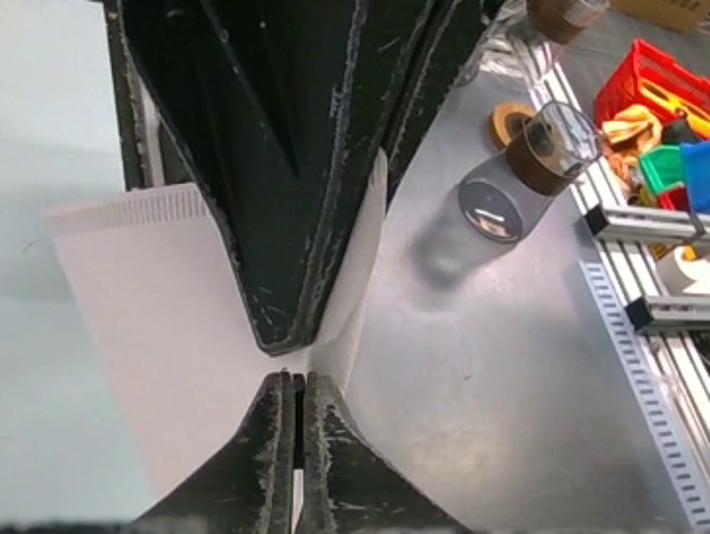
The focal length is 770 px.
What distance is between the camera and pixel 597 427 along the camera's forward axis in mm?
726

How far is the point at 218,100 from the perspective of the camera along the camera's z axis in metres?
0.16

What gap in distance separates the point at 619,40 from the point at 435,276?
276.9 centimetres

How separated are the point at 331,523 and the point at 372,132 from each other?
81 mm

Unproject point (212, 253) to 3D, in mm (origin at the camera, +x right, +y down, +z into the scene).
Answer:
(-35, -3, 184)

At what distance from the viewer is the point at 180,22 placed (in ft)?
0.53

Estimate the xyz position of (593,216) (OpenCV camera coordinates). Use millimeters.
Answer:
(270, -57, 889)

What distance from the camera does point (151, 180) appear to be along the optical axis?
643 mm

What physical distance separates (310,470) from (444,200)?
72.0cm

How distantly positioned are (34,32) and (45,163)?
149 mm

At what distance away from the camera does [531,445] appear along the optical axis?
67.6 centimetres

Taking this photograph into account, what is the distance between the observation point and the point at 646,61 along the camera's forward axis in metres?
2.72

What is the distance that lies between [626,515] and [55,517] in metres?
0.49

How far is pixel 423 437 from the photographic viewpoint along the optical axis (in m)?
0.63

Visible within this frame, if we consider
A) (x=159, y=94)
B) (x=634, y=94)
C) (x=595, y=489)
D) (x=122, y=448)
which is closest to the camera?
(x=159, y=94)

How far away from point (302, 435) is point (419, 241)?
642 millimetres

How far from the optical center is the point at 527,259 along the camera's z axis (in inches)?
31.99

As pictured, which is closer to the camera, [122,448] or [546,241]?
[122,448]

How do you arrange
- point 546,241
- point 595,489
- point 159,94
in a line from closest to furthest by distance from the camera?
1. point 159,94
2. point 595,489
3. point 546,241

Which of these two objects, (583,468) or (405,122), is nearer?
(405,122)

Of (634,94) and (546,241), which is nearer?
(546,241)

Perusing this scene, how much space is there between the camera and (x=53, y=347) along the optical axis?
1.719 feet

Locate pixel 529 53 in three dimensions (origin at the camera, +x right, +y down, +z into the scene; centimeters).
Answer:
(22.1, -27.1, 100.0)
